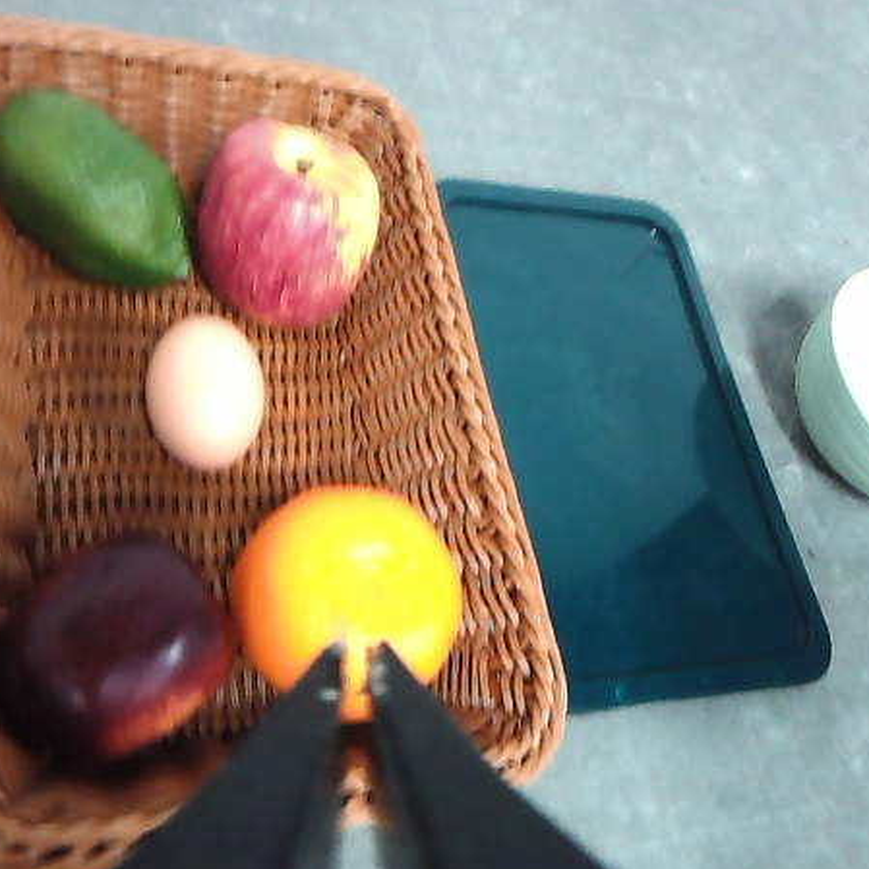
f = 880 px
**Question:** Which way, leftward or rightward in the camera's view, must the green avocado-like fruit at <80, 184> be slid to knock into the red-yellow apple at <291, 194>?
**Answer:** rightward

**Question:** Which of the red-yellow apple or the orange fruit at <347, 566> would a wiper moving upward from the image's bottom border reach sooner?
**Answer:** the orange fruit

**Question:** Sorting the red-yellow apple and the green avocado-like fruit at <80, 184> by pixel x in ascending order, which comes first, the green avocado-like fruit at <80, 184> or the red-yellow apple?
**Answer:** the green avocado-like fruit

